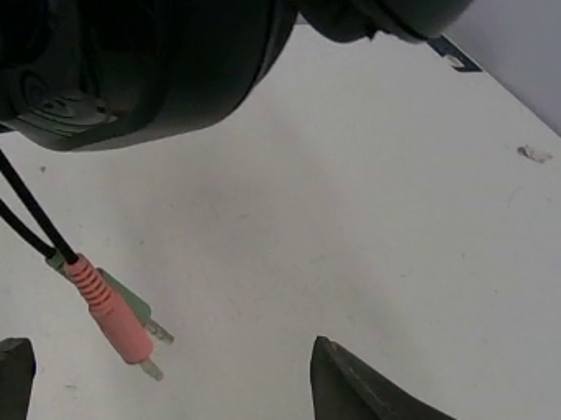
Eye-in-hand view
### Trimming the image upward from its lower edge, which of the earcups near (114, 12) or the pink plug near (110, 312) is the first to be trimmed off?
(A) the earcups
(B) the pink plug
B

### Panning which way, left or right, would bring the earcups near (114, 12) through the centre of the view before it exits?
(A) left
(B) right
A

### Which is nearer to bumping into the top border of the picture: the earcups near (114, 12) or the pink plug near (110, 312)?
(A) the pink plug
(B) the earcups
B

